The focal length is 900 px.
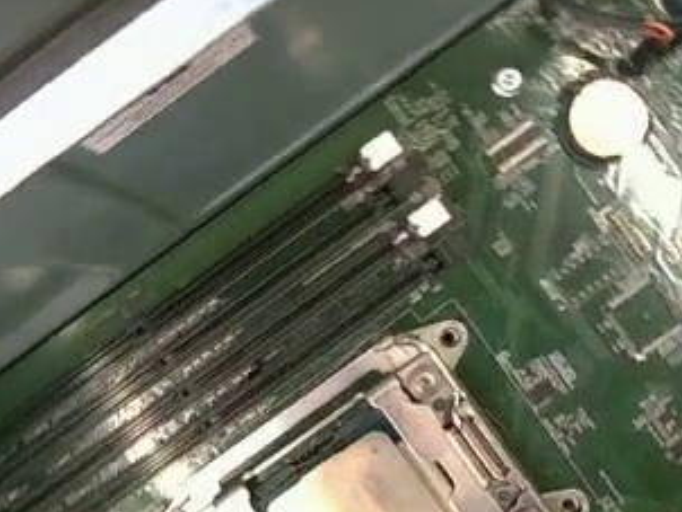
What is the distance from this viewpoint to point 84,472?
0.236 metres

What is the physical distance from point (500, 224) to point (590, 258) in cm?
2.6

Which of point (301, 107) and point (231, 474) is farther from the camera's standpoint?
point (231, 474)

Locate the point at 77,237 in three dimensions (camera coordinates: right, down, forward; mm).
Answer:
(-52, -3, 175)

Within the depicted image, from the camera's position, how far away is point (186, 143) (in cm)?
16.6

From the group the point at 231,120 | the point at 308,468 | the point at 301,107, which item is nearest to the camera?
the point at 231,120

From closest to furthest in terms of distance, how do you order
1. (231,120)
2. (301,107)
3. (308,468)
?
(231,120)
(301,107)
(308,468)

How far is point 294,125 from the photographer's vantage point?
0.215 m

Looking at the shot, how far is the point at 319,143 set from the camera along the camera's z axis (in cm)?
24.0

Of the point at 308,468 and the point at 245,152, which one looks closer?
the point at 245,152

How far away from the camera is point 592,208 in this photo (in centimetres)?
24.1

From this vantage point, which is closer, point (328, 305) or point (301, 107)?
point (301, 107)

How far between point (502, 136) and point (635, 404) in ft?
0.262

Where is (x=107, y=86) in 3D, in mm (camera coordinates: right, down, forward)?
(-24, -17, 92)

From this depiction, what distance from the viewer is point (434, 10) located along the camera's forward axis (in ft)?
0.643

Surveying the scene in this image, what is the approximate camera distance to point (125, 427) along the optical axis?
237 millimetres

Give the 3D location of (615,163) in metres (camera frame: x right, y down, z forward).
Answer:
(0.073, -0.024, 0.241)

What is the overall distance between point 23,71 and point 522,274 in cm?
17.0

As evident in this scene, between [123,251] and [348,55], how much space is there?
0.234 ft

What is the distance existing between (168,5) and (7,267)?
0.293 feet

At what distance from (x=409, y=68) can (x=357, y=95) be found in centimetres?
1.7

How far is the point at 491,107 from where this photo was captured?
9.51 inches

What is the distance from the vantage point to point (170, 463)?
0.237m
